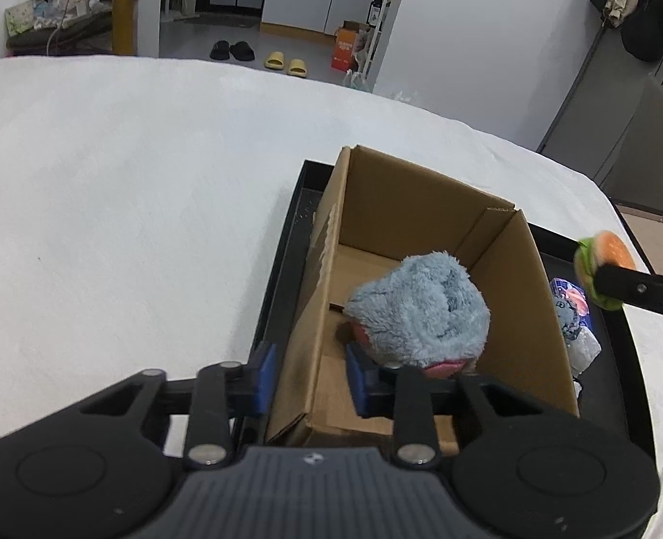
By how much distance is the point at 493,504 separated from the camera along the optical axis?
0.04 meters

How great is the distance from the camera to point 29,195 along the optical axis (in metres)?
0.27

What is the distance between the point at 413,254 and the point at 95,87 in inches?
21.74

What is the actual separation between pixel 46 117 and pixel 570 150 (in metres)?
1.79

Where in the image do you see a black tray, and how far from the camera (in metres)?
(290, 233), 0.314 metres

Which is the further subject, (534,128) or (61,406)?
(534,128)

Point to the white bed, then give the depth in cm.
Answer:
(100,209), 28.5 cm

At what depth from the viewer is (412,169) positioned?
0.25 m

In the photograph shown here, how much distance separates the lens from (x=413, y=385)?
0.09m

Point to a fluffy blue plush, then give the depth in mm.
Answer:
(417,310), 201 mm

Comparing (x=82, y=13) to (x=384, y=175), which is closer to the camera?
(x=384, y=175)

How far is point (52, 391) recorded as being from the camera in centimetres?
17.6

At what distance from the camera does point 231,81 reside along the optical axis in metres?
0.52

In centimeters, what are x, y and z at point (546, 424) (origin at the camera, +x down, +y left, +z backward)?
(3.4, -4.8, -6.3)

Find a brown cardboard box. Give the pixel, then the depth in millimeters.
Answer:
(354, 199), 275 millimeters

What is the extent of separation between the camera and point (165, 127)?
39.3 centimetres

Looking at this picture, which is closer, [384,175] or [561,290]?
[384,175]

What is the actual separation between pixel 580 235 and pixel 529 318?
37.5 centimetres

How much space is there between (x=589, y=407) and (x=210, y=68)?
739mm

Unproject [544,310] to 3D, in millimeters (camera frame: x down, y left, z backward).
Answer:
(27, -137, -200)

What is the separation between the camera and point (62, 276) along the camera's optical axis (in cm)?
23.0

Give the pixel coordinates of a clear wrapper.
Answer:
(582, 353)
